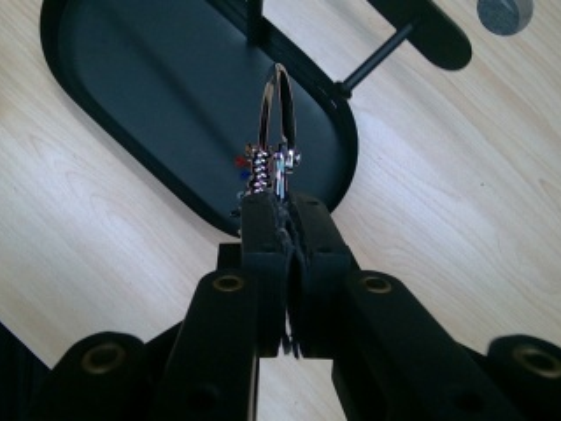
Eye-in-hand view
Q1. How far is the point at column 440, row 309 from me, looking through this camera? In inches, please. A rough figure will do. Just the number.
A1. 14

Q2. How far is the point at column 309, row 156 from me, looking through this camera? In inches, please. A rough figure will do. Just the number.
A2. 13

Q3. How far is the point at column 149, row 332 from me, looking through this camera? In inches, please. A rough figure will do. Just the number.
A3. 13

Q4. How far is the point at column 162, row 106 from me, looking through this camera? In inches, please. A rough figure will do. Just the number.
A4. 13

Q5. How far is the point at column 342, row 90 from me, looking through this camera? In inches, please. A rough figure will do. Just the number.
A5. 6

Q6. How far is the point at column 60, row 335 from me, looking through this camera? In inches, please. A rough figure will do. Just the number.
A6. 13

